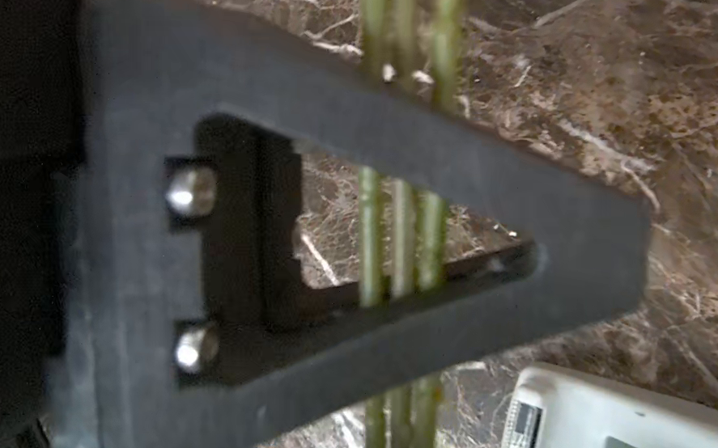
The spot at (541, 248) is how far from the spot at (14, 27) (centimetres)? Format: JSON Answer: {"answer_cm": 7.1}
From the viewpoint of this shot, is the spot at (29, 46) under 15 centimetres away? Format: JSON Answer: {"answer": true}
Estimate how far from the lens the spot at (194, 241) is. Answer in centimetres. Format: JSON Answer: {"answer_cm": 7.5}
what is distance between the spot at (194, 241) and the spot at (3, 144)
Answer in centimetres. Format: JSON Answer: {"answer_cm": 2.5}
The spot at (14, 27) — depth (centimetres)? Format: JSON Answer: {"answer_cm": 6.0}
